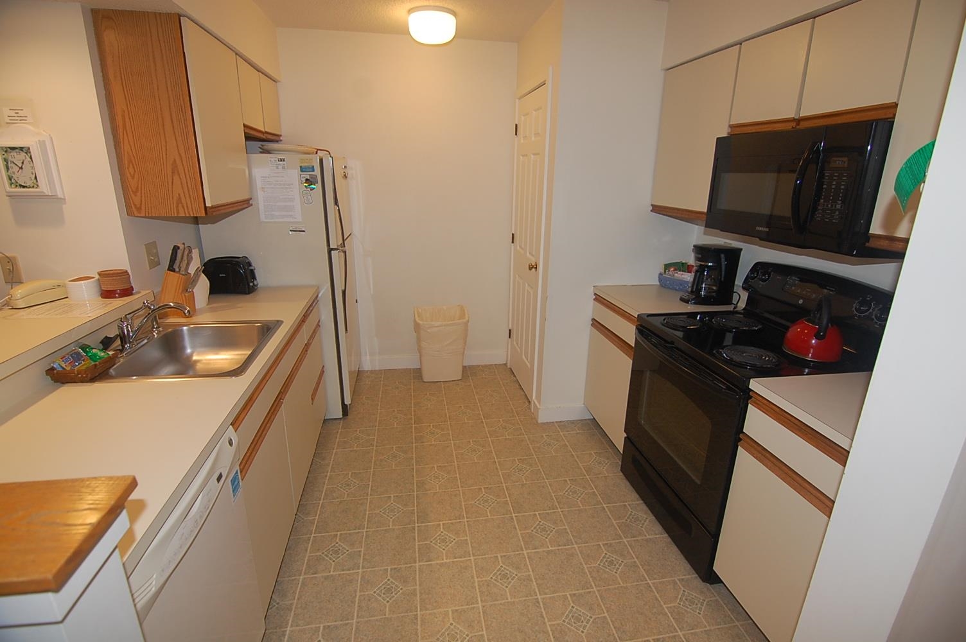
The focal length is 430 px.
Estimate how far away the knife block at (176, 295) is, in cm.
199.5
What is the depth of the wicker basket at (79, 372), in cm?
139.6
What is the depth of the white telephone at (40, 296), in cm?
165.7
